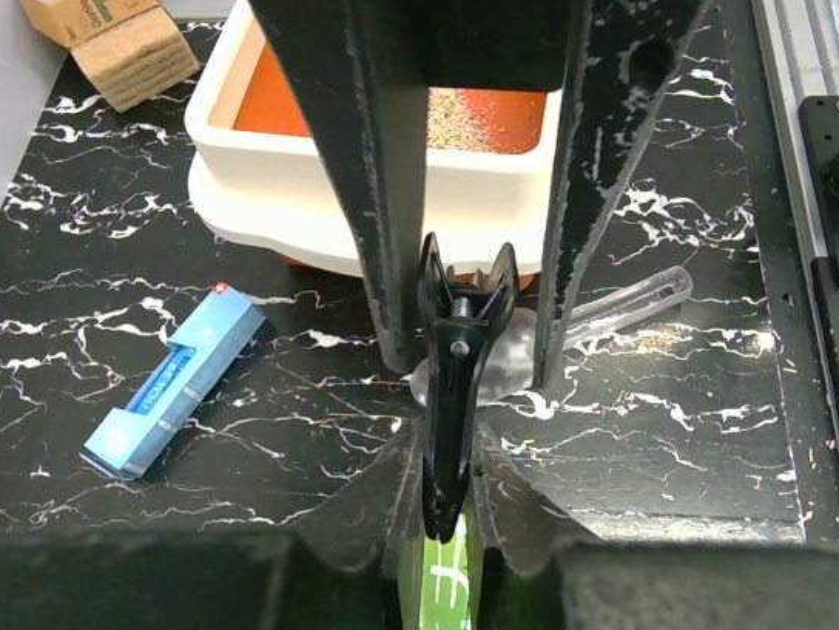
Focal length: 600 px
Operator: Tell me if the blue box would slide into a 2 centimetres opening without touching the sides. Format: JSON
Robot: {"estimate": false}
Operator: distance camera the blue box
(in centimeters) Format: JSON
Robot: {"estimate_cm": 44.0}
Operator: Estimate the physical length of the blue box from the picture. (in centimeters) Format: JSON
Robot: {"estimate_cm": 16.7}
